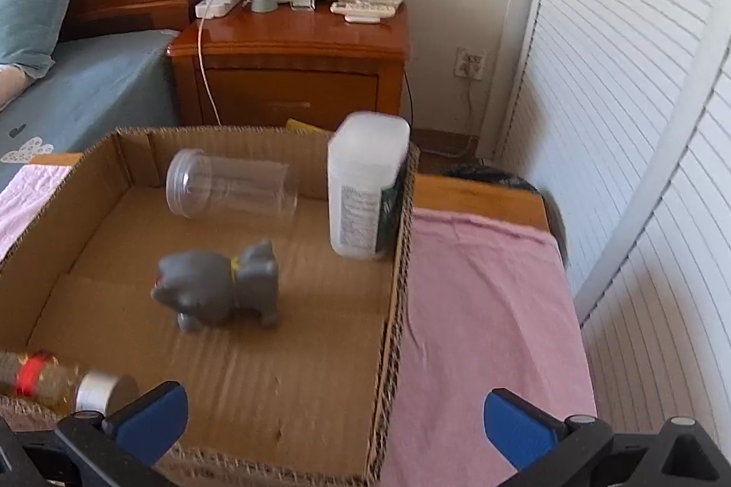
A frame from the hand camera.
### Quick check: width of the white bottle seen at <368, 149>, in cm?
around 4.3 cm

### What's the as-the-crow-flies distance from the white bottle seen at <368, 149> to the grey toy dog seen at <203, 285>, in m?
around 0.129 m

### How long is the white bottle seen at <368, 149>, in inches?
around 4.0 in

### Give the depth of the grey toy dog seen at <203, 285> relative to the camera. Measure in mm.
around 249 mm

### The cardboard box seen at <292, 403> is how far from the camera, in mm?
around 251 mm

